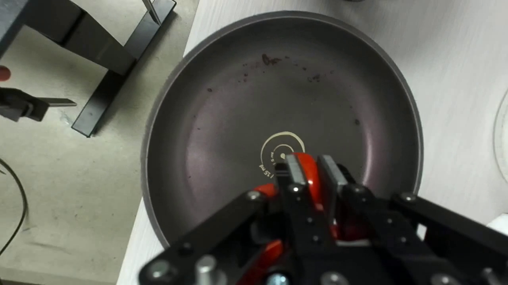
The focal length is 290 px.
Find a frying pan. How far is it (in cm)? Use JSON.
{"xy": [288, 85], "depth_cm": 35.1}
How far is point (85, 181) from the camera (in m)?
1.132
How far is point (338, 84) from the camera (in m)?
0.364
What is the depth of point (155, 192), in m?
0.283
